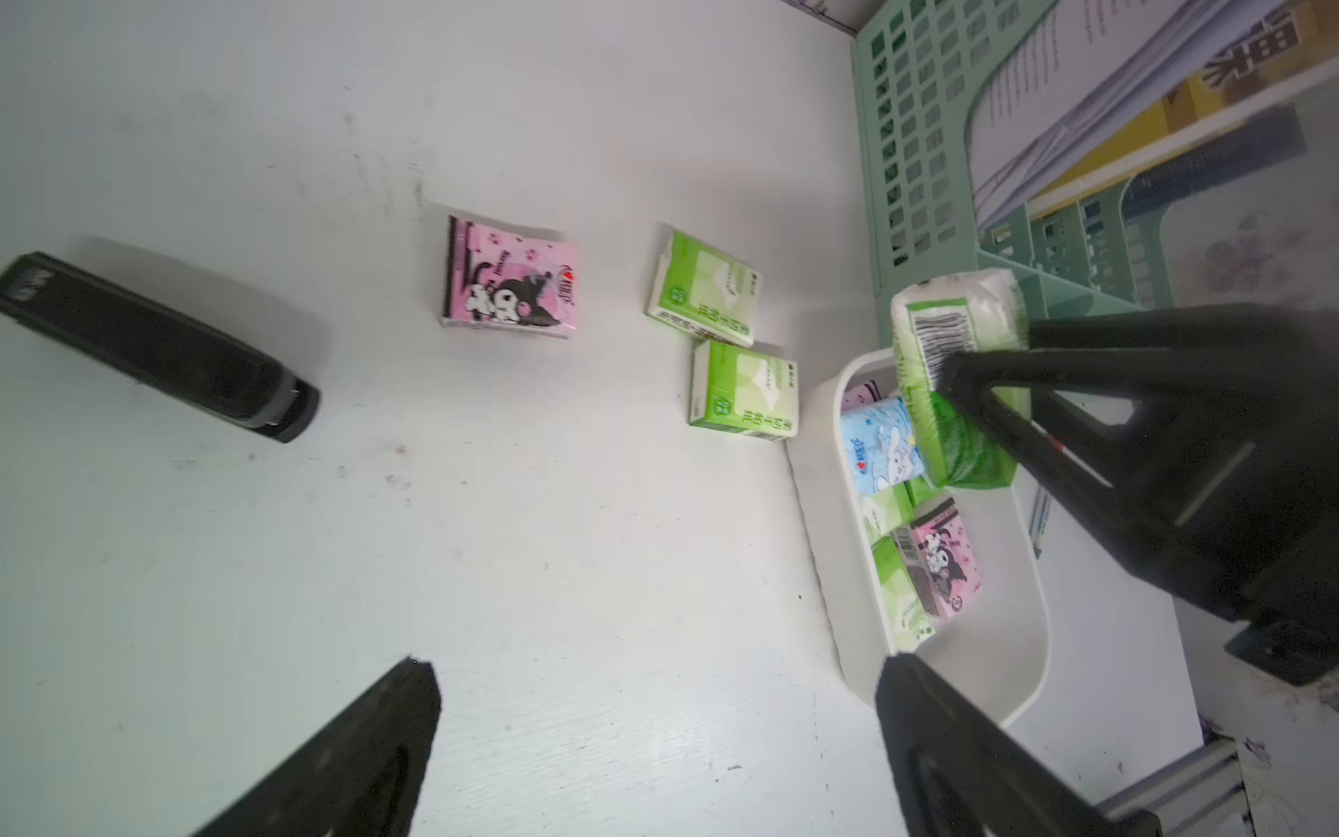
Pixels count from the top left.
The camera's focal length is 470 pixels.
**Which is horizontally closer to the image's right edge, the green pack located at [746, 396] or the pink pack located at [509, 274]?**
the green pack

**Dragging the mouse pointer from the green pack located at [746, 396] to the pink pack located at [509, 274] in this image, which way would it move, left or right?**
left

